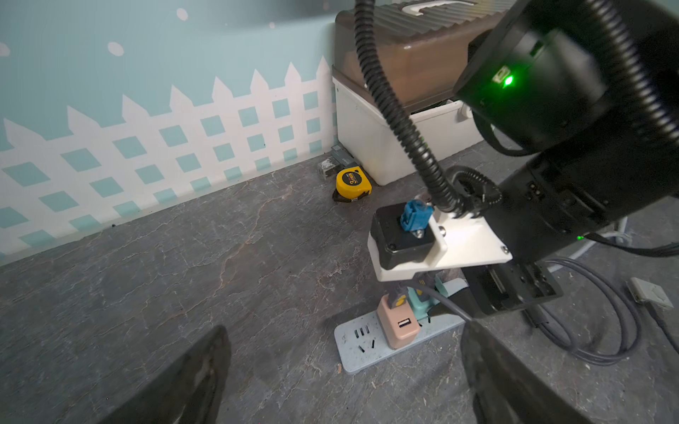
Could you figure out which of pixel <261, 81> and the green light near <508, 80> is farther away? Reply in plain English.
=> Farther: pixel <261, 81>
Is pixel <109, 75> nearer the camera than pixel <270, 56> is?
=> yes
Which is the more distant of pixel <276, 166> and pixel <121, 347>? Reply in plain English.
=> It's pixel <276, 166>.
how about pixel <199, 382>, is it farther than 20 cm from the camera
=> no
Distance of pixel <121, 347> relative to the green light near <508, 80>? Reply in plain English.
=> 42.2 cm
